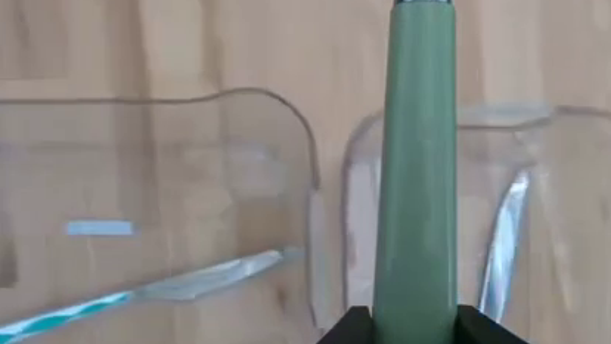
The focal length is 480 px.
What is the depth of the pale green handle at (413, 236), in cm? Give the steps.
Actual size ≈ 1.7 cm
Opposite edges: (378, 236), (455, 238)
Apparent size = √((455 − 378)² + (238 − 236)²) = 77 px
Depth = focal length × actual size ÷ apparent size = 480 × 1.7 ÷ 77 = 10.6 cm
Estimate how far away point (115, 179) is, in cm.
31.4
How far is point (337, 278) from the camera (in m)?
0.343
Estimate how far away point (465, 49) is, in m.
0.351
